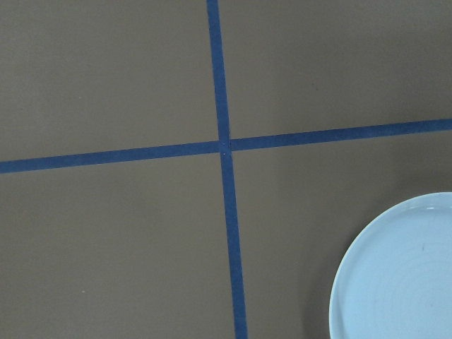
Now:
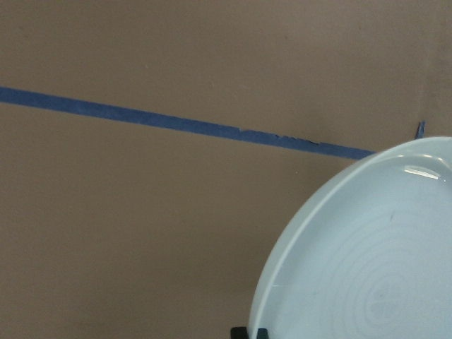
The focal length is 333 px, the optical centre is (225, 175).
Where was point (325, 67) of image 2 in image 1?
out of view
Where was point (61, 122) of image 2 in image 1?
[357, 148]
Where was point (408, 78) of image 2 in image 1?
out of view
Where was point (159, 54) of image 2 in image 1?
[416, 74]
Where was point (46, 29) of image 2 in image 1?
[331, 83]
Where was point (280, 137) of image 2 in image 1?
out of view
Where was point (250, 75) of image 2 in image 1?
out of view
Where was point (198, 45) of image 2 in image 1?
[445, 57]
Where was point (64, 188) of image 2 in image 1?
[373, 198]
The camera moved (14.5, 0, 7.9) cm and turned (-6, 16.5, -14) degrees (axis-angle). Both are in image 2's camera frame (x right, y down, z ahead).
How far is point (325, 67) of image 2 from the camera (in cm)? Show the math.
Same point in image 1: out of view, so can't triangulate
Estimated depth ≈ 27.0 cm
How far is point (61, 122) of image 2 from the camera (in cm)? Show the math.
Same point in image 1: (357, 148)
Lens distortion: small
Without the rotation = (357, 148) rotated by (6, -16.5, 14) degrees = (263, 135)
Disparity in x = 263 - 61 = 202 px
Pixels from centre = 263 - 225 = 38 px
Depth = (focal length * move right - pixels from centre * move ahead) / disparity = (333 * 14.5 - 38 * 7.9) / 202 = (4828.5 - 300.2) / 202 = 4528.3 / 202 = 22.4 cm
